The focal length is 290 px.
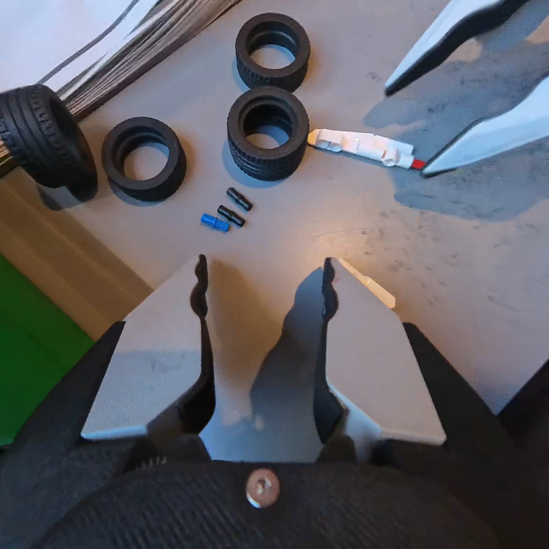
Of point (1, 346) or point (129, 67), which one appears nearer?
point (1, 346)

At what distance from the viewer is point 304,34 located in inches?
6.74

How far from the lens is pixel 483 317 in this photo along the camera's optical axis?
0.537 ft

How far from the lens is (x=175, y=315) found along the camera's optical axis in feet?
0.304

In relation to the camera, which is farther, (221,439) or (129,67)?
(129,67)

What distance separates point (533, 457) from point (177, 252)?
0.280 meters

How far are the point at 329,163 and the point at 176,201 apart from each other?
0.302 ft

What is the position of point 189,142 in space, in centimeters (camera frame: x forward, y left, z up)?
(17.2, 5.1, 7.8)

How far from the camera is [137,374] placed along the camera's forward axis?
7.2cm

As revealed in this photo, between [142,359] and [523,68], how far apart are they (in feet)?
0.882

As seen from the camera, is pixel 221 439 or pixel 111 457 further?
pixel 221 439

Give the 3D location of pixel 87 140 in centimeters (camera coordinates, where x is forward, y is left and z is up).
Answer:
(16.9, 11.0, 7.8)

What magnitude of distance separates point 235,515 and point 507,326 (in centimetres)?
17.9

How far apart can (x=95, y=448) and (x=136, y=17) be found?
20.2 cm

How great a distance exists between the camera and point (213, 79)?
0.180 m

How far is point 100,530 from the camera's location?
42mm

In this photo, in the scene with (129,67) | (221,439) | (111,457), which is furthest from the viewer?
(129,67)

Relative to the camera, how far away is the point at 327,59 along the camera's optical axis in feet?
0.610

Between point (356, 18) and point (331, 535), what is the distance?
25.4cm

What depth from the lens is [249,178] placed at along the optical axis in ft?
0.559

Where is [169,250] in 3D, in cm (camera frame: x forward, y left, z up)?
(16.1, 6.0, 1.3)

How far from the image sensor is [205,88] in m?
0.179

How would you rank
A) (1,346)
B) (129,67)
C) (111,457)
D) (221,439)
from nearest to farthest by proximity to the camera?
(111,457)
(1,346)
(221,439)
(129,67)
